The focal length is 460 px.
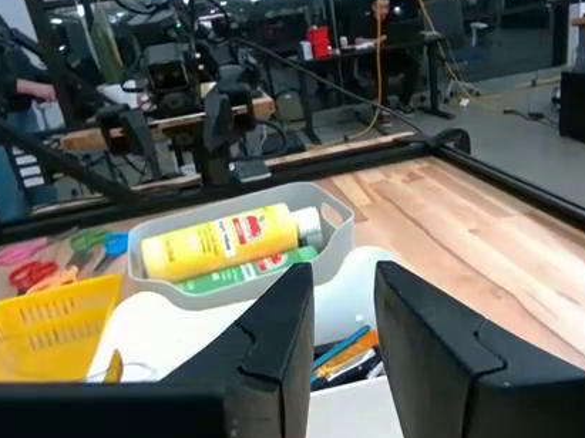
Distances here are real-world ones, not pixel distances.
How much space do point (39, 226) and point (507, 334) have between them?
0.780m

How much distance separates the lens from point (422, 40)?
3.872m

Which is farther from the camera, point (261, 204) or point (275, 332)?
point (261, 204)

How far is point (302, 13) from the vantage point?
12.435 feet

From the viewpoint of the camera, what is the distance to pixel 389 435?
22.7 cm

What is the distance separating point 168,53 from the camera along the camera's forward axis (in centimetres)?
54.2

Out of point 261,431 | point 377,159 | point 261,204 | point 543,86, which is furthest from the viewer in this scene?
point 543,86

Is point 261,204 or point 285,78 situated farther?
point 285,78

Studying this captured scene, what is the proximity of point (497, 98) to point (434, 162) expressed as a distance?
4305 millimetres

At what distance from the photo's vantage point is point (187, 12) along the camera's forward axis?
0.585m

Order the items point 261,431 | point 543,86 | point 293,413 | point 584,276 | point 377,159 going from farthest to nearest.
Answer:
point 543,86 → point 377,159 → point 584,276 → point 293,413 → point 261,431

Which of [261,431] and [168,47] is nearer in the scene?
[261,431]

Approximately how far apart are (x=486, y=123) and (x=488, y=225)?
388.1 cm

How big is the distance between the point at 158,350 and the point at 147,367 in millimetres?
21

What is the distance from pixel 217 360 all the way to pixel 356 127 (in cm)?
452.1

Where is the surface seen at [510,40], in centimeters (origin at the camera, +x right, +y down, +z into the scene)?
(206.7, -169.3, 427.5)

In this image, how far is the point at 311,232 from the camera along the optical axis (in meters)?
0.441

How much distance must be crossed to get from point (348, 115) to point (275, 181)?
418.0 cm

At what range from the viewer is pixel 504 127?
12.531 feet

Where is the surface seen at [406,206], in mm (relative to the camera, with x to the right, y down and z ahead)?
(148, -16, 597)

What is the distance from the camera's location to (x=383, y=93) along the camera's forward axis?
425.5 cm

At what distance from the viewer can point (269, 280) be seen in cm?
37.9

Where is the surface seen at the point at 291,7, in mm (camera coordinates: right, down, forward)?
(-8, -1733, 3768)
